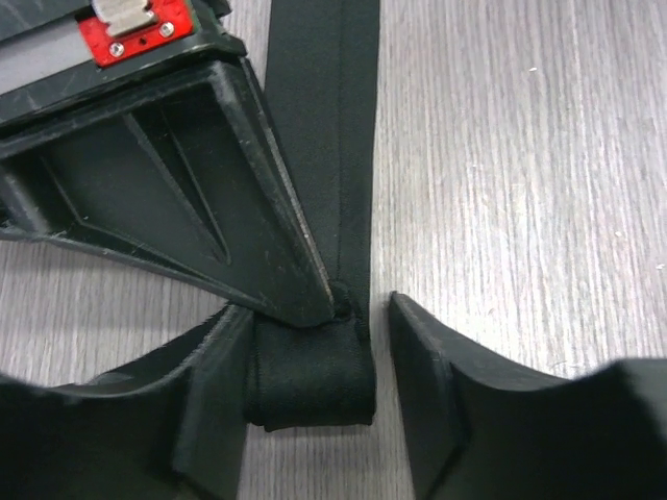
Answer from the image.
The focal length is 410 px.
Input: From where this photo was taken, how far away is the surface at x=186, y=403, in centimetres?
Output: approximately 7 centimetres
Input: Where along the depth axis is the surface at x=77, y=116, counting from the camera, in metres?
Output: approximately 0.08 metres
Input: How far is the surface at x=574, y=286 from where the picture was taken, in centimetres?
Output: approximately 15 centimetres
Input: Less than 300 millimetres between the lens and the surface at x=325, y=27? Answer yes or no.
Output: yes
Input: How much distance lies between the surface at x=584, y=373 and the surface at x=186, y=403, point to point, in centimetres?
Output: approximately 14 centimetres
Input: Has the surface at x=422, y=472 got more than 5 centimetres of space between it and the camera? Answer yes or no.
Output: yes
